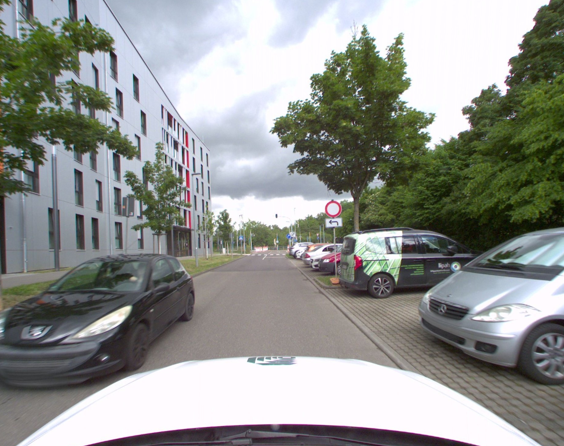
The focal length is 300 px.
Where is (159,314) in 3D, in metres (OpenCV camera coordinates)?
(-1.88, 1.38, 4.33)

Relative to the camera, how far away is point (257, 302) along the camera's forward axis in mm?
7889

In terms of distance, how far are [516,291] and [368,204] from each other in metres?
27.0

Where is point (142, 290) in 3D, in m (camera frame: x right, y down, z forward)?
(-2.11, 1.01, 4.31)

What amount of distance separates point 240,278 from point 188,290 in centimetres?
773

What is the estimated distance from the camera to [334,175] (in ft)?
45.3

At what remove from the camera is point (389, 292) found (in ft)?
26.3

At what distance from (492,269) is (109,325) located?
502cm

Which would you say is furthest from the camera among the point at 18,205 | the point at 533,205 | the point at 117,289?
the point at 18,205

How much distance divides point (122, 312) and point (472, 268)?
4869 millimetres

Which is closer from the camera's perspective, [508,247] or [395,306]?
[508,247]

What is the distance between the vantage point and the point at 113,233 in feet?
75.3

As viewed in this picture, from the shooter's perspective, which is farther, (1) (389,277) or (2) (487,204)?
(2) (487,204)

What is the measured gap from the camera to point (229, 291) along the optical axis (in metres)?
9.88

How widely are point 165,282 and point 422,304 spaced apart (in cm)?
403

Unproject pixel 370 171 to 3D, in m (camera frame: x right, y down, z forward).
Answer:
(3.20, -1.84, 11.31)

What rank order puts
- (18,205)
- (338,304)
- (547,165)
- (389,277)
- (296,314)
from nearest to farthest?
(296,314)
(338,304)
(389,277)
(547,165)
(18,205)

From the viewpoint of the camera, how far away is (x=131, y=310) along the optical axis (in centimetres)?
376

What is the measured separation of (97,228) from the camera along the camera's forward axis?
20.7 meters

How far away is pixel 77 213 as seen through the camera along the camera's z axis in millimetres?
18082

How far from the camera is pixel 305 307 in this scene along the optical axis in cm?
725

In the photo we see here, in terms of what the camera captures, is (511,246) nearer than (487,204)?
Yes

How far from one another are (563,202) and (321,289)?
826cm
